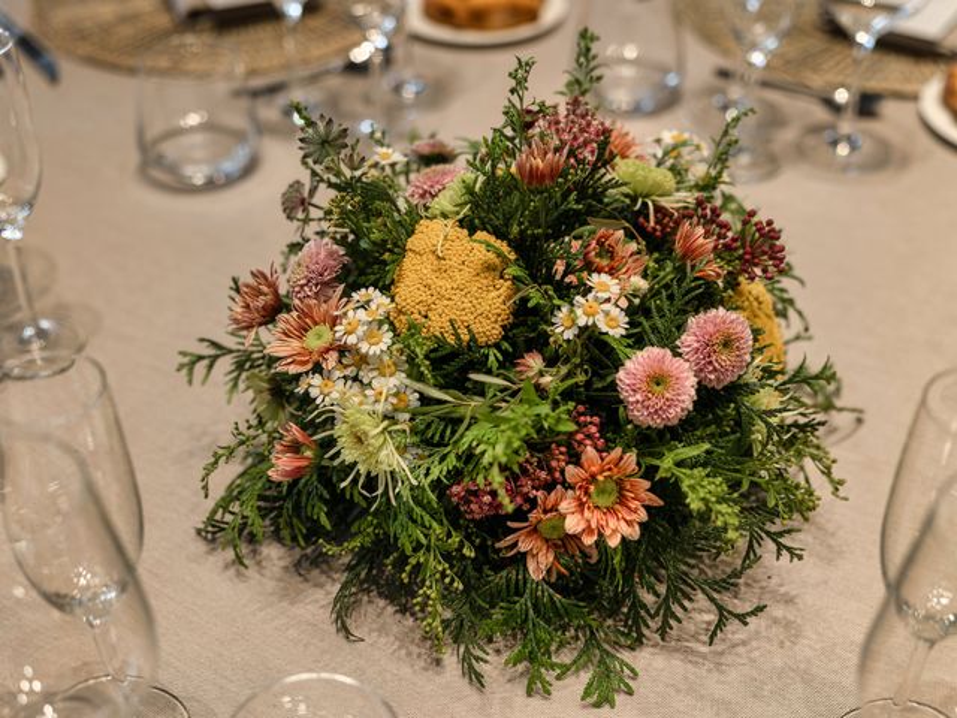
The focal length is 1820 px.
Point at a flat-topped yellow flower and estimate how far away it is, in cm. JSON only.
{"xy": [453, 283], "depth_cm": 95.9}
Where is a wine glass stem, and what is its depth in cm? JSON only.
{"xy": [854, 90], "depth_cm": 138.8}
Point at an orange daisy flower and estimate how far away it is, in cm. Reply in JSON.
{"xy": [606, 498], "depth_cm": 92.4}
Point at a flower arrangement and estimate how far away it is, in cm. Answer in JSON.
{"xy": [527, 385], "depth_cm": 93.2}
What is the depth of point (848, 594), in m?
1.00
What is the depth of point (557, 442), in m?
0.94
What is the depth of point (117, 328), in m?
1.21
